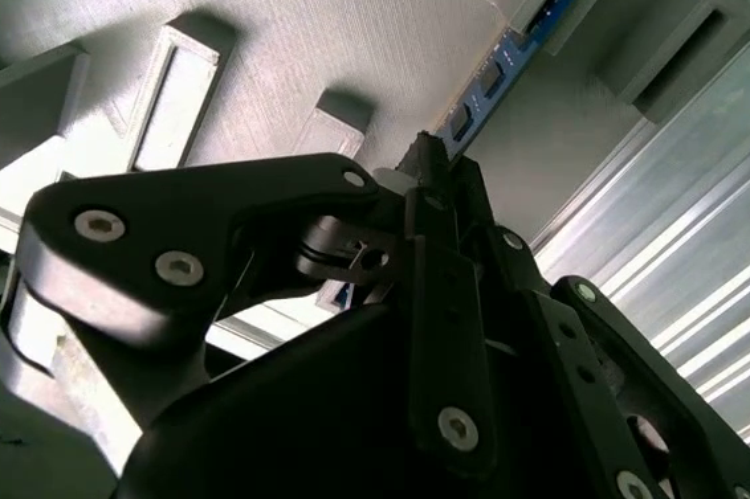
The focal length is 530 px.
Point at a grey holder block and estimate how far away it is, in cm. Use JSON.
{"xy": [671, 54], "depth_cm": 13.1}
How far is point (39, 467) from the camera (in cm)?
160.5
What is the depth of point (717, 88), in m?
0.164
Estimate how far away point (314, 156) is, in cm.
11.9
